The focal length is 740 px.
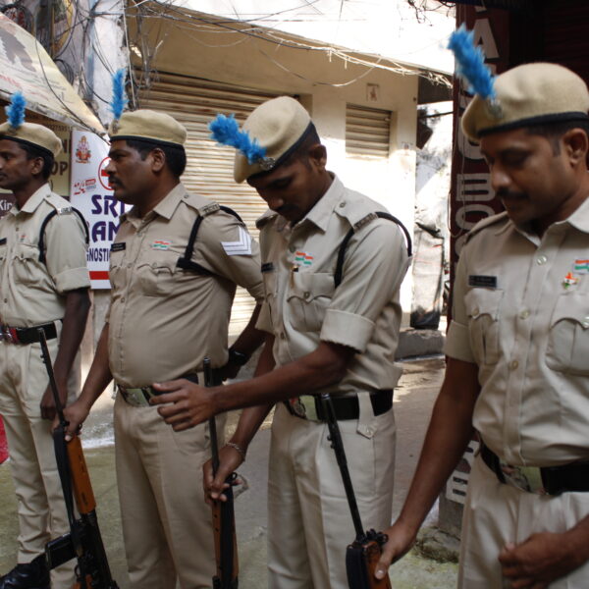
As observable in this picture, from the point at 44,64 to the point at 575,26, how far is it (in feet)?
12.5

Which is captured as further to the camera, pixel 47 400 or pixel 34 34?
pixel 34 34

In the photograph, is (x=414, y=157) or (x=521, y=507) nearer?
(x=521, y=507)

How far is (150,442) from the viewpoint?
114 inches

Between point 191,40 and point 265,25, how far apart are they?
2.48 ft

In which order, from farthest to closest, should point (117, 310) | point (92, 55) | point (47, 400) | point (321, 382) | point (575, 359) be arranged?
point (92, 55)
point (47, 400)
point (117, 310)
point (321, 382)
point (575, 359)

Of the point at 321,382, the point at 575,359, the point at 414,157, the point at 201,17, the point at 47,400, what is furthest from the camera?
the point at 414,157

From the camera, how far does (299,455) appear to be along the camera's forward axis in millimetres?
2324

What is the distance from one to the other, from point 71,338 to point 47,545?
997 millimetres

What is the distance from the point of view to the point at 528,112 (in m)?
1.58

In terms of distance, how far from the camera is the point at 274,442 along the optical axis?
2.47 metres

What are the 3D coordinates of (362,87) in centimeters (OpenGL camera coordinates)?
(84, 255, -917)

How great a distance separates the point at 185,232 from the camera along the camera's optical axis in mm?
2996

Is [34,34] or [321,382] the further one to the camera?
[34,34]

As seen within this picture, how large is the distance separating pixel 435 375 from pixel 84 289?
5.71m

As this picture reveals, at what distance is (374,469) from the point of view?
2283 mm

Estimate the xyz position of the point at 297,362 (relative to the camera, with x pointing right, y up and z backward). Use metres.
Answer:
(0.01, -0.20, -2.20)

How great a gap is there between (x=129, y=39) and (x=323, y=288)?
5.29 m

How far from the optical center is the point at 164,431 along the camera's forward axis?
2891 mm

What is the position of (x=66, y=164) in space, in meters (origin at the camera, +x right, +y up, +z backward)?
(-1.80, 1.02, -5.85)

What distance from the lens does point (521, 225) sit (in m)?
1.72

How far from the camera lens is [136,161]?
303 cm

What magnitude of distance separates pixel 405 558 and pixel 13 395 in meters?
2.20
